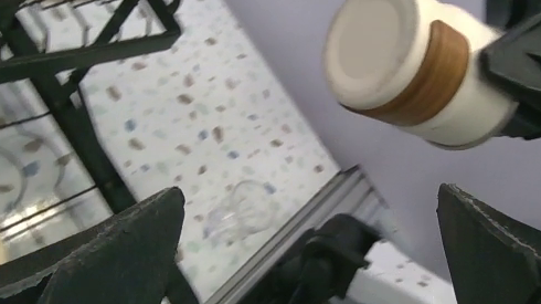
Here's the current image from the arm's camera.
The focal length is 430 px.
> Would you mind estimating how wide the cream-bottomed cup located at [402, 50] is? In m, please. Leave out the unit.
0.062
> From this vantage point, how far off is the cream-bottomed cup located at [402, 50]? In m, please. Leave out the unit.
0.184
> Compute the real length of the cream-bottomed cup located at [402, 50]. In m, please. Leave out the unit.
0.106
